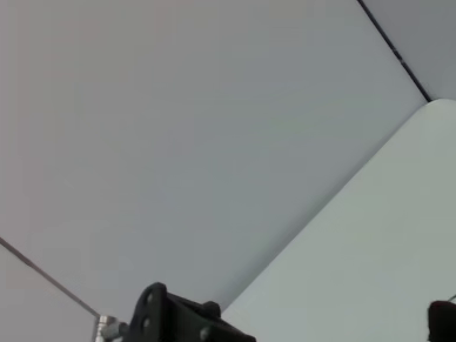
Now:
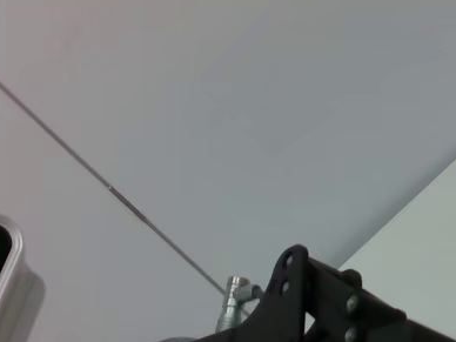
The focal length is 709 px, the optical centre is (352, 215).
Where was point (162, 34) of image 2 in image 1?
[33, 77]
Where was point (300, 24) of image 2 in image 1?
[177, 62]
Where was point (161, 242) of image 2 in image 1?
[44, 286]
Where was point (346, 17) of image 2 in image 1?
[223, 54]
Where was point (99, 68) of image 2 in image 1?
out of view
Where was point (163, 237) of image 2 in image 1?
[46, 281]
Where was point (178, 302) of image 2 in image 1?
out of view
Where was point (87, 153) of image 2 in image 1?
out of view
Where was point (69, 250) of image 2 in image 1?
out of view
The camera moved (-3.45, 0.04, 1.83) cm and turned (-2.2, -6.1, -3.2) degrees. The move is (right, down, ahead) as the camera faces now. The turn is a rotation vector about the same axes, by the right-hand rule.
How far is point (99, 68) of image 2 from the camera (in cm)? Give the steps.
In image 1: out of view, so can't triangulate
Depth ≈ 59.9 cm
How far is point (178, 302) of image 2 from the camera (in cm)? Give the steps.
In image 1: out of view, so can't triangulate
Depth ≈ 69.6 cm
